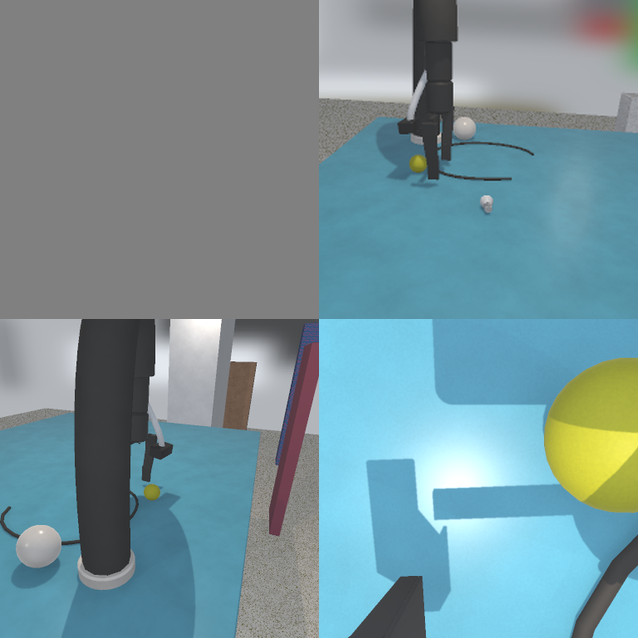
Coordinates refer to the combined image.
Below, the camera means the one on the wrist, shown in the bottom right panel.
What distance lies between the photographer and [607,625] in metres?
0.11

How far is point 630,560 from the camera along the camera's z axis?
99 millimetres

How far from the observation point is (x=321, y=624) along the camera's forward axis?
0.376 ft

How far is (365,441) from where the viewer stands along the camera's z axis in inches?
4.08

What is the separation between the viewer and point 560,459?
0.242 feet

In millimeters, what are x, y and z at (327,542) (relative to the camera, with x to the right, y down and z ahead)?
(-51, 22, 110)

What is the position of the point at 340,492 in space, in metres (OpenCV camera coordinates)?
(-0.046, 0.005, 0.107)

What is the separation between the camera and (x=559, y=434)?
0.238ft

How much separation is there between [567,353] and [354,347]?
6.7 cm

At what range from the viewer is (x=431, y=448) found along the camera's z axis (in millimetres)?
103

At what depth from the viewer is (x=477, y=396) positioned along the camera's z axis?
0.10 meters
